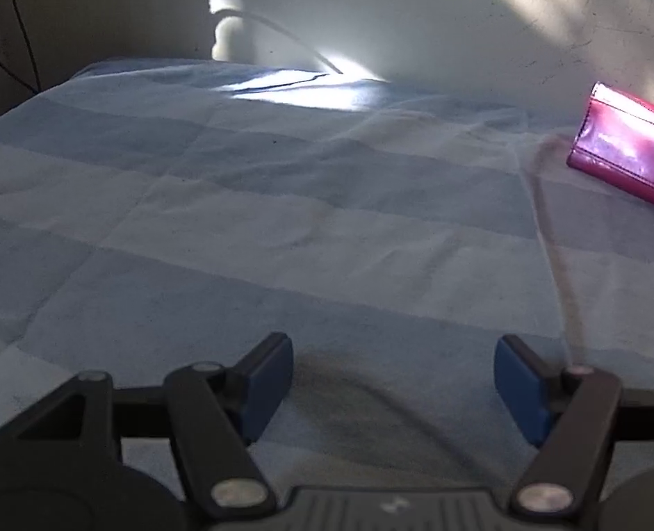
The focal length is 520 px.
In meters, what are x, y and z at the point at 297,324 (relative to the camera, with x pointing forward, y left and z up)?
(0.180, 0.010, -0.021)

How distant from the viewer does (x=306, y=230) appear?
0.728 ft

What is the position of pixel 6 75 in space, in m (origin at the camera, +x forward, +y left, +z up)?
(0.434, 0.337, 0.183)

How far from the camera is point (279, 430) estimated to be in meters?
0.148

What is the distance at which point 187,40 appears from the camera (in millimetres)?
401

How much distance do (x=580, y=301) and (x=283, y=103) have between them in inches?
8.93

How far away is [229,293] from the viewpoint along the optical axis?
0.630 ft

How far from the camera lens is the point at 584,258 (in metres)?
0.207

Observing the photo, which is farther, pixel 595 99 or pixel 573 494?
pixel 595 99

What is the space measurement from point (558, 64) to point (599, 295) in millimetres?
216

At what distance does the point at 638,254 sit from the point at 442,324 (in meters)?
0.109

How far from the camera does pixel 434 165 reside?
0.266 metres

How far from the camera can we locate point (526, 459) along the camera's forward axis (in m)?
0.136

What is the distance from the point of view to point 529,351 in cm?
12.8

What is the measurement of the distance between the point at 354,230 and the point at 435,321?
0.198 feet

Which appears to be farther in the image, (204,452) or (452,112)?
(452,112)

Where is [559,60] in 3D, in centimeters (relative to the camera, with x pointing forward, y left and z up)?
(32.2, -16.4, 14.6)

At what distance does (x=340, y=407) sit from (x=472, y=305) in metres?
0.065

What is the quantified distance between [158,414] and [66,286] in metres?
0.125

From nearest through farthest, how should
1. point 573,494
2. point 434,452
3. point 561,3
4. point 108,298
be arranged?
point 573,494 < point 434,452 < point 108,298 < point 561,3

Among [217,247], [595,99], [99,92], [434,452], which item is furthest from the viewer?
[99,92]

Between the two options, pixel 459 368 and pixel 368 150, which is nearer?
pixel 459 368

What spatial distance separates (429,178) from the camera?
10.12 inches
